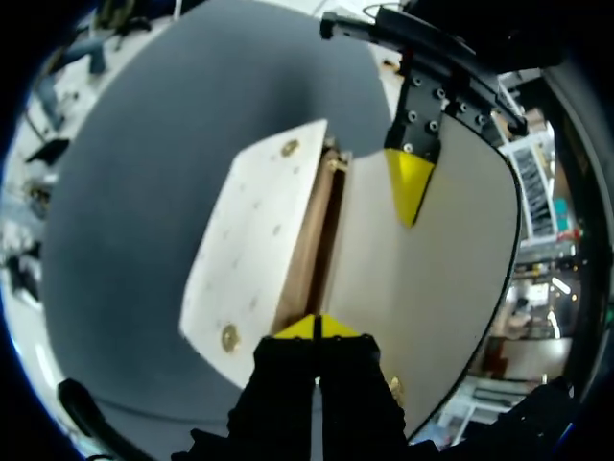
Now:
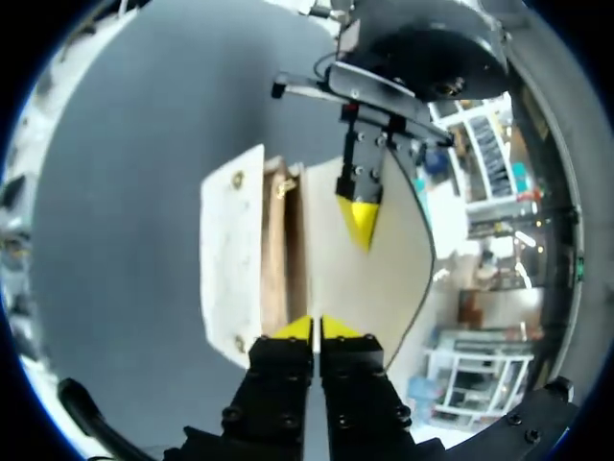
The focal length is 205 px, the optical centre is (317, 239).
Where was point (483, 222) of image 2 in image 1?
[522, 264]
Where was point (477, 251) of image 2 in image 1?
[512, 297]
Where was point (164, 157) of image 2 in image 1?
[186, 130]
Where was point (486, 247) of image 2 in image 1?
[522, 293]
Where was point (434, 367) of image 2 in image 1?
[447, 414]
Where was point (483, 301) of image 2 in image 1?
[510, 349]
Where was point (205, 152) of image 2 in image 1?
[224, 130]
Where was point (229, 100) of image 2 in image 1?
[257, 91]
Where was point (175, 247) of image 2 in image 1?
[173, 207]
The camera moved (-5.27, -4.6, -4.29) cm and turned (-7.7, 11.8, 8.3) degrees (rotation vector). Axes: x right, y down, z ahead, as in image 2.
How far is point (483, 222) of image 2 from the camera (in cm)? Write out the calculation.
Match in image 1: (522, 264)
Lens distortion: too large to triangulate
Estimated depth ≈ 214.1 cm
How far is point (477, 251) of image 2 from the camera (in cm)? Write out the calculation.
Match in image 1: (512, 297)
Lens distortion: too large to triangulate
Estimated depth ≈ 306.9 cm
